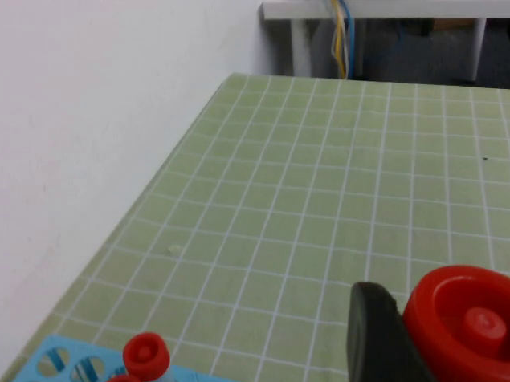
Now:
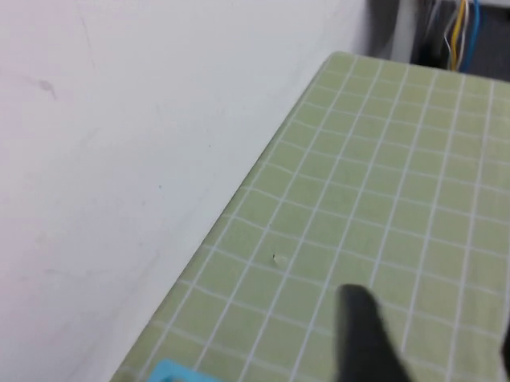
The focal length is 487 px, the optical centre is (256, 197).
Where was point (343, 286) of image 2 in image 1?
[229, 263]
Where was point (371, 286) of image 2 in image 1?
[253, 259]
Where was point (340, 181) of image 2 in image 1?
[230, 179]
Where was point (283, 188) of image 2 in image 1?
[180, 189]
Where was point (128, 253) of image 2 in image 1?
[14, 246]
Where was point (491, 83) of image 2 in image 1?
[364, 84]
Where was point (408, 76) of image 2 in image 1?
[293, 87]
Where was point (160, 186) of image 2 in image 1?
[41, 185]
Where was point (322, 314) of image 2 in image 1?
[209, 287]
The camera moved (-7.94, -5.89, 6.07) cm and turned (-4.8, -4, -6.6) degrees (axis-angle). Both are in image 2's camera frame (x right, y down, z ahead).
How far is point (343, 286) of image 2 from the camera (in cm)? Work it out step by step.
Same point in image 1: (229, 263)
Lens distortion: small
Without the rotation = (229, 263) rotated by (4.8, 4, 6.6) degrees = (258, 220)
Shift in x = 258 - 343 = -85 px
Pixels from centre = 258 - 256 = 2 px
Depth = (focal length · move right - pixels from centre · move ahead) / shift = (487 · (-7.94) - 2 · 6.07) / (-85) = (-3866.78 - 12.14) / (-85) = -3878.92 / (-85) = 45.6 cm
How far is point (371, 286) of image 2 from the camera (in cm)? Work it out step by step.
Same point in image 1: (253, 259)
Lens distortion: small
Without the rotation = (253, 259) rotated by (4.8, 4, 6.6) degrees = (282, 219)
Shift in x = 282 - 371 = -89 px
Pixels from centre = 282 - 256 = 26 px
Depth = (focal length · move right - pixels from centre · move ahead) / shift = (487 · (-7.94) - 26 · 6.07) / (-89) = (-3866.78 - 157.82) / (-89) = -4024.6 / (-89) = 45.2 cm
